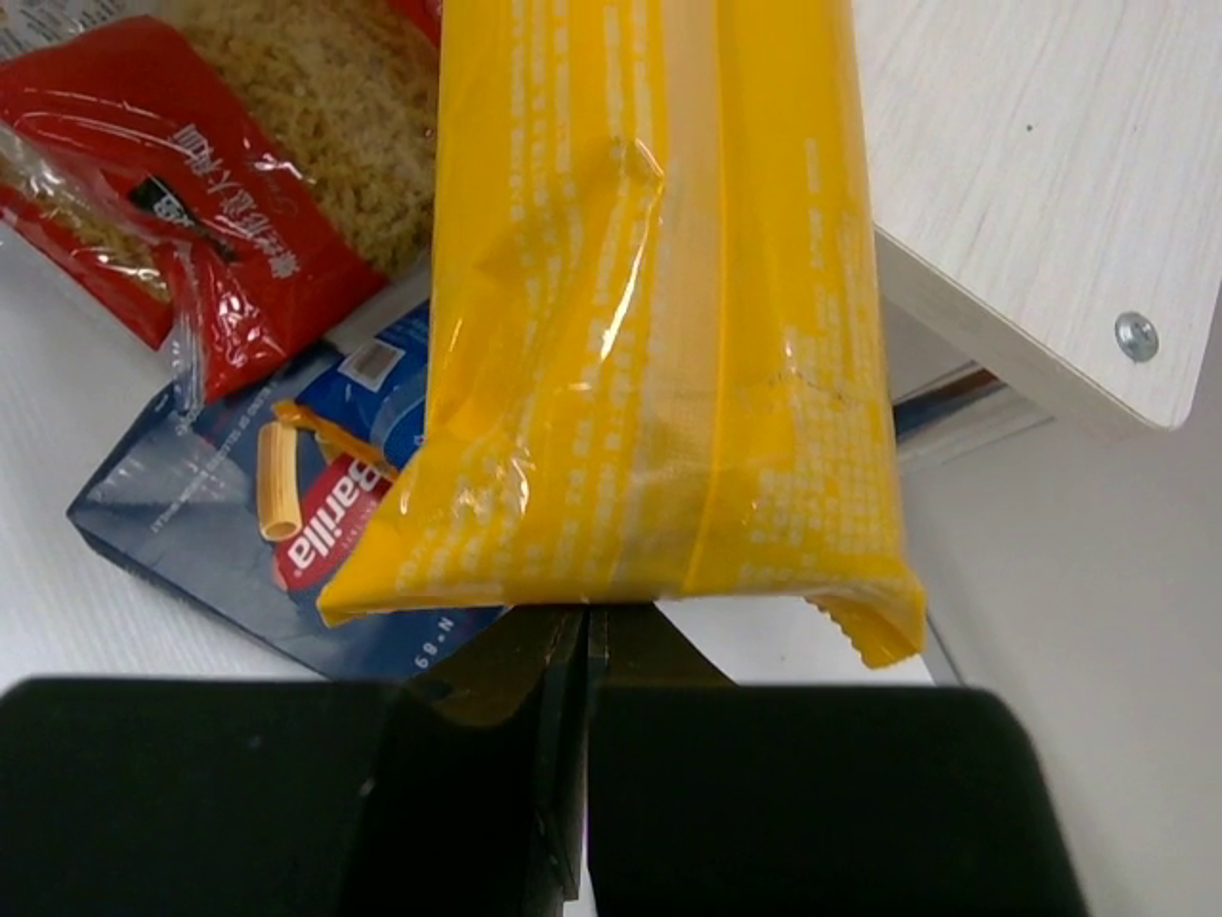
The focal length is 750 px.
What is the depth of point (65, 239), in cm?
36.1
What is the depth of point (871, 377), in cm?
11.2
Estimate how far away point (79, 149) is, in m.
0.309
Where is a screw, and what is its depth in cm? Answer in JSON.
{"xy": [1137, 337], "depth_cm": 16.9}
